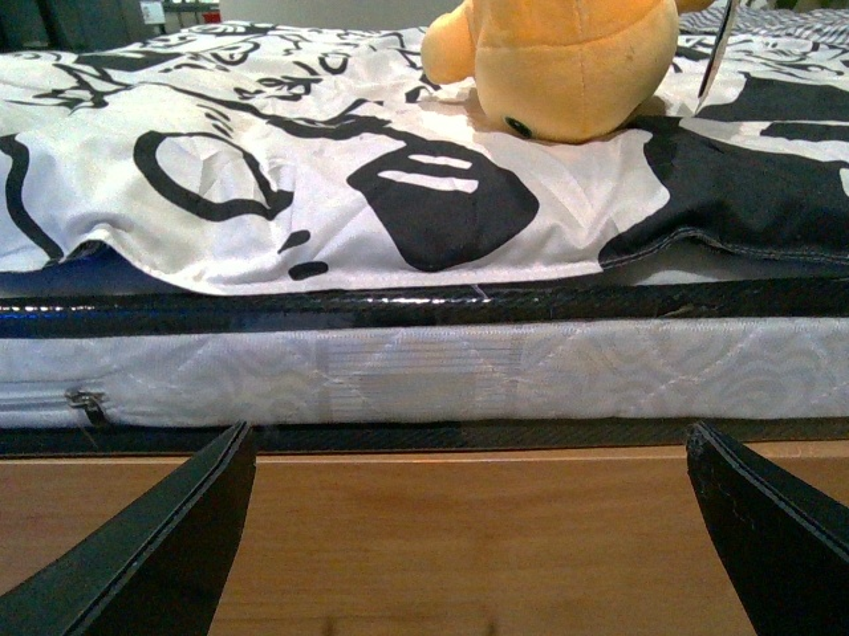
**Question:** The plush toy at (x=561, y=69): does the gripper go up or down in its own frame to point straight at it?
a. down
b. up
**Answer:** b

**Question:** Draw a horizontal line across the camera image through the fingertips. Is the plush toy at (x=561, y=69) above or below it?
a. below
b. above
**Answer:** b

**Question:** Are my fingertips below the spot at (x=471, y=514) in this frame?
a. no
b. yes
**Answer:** a

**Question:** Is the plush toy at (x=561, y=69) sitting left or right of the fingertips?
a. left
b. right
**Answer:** b

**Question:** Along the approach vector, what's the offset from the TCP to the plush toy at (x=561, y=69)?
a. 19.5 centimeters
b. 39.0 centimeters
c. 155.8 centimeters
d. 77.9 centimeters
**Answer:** a

